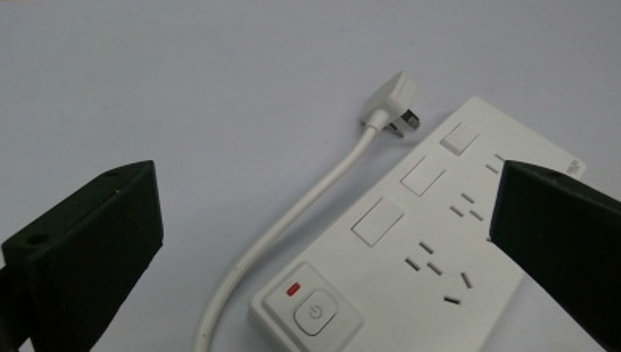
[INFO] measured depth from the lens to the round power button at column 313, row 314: 15.0 cm
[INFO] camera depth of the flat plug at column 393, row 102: 22.5 cm
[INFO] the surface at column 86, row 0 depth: 29.8 cm
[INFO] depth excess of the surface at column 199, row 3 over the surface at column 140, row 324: 15.2 cm
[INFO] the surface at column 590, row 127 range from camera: 28.3 cm
